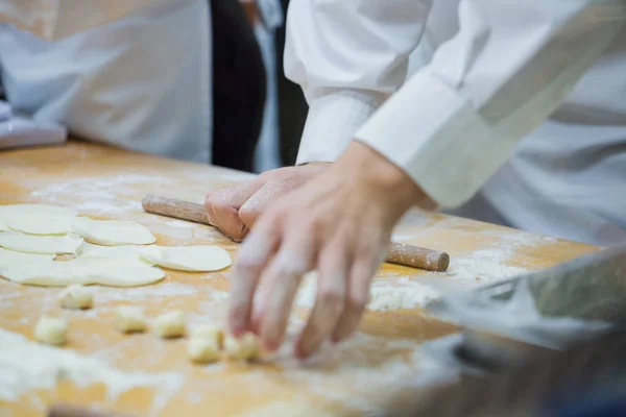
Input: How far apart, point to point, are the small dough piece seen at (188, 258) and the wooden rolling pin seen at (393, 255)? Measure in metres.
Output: 0.192 m.
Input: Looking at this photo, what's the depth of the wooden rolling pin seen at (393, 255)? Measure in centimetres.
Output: 105.9 cm.
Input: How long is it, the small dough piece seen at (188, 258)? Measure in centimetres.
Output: 8.1 cm.
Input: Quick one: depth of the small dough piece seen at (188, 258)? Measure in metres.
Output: 1.024 m.
